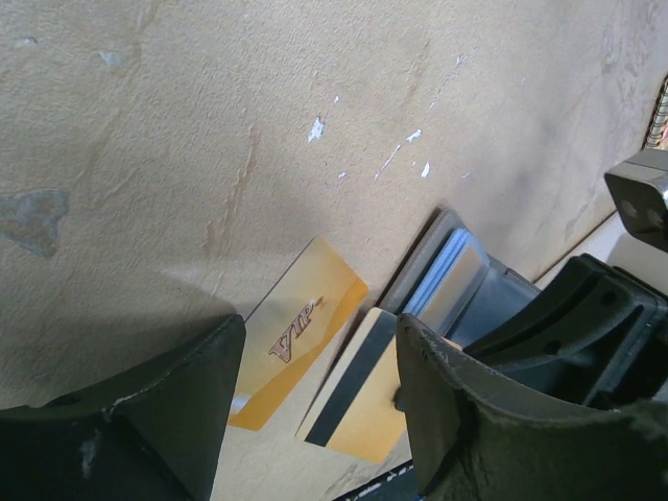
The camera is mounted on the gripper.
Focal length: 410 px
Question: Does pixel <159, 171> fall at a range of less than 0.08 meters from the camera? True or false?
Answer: False.

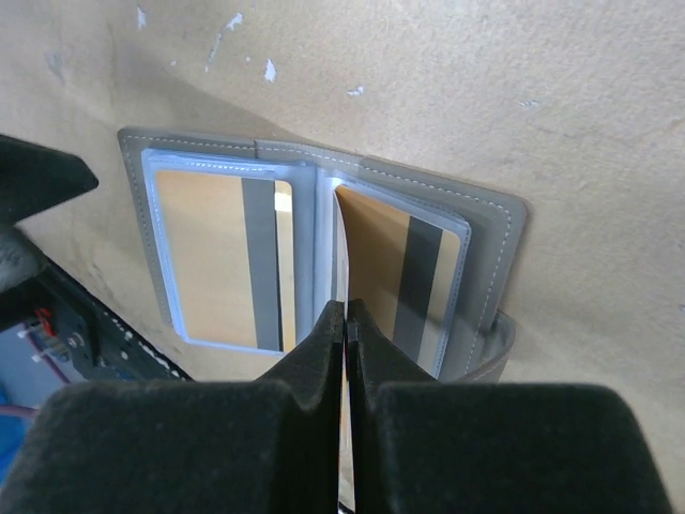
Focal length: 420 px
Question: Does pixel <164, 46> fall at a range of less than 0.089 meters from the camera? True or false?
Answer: False.

